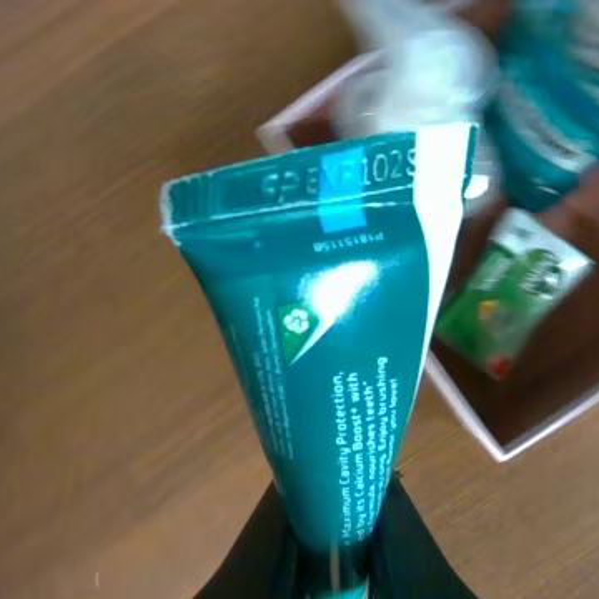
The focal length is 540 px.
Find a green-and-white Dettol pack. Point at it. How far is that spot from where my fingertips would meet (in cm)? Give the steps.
Where the fingertips would meet: at (335, 491), depth ≈ 9.5 cm
Green-and-white Dettol pack: at (533, 268), depth ≈ 30.5 cm
Ahead = object depth - fingertip depth = 30.5 - 9.5 = 21.0 cm
Right of the fingertips ≈ 11.0 cm
Down from the fingertips ≈ -5.2 cm
Distance = √(ahead² + right² + down²) = √(21.0² + 11.0² + (-5.2)²) = 24.3 cm
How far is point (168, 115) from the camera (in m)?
0.360
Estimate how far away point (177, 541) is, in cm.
33.7
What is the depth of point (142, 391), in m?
0.346
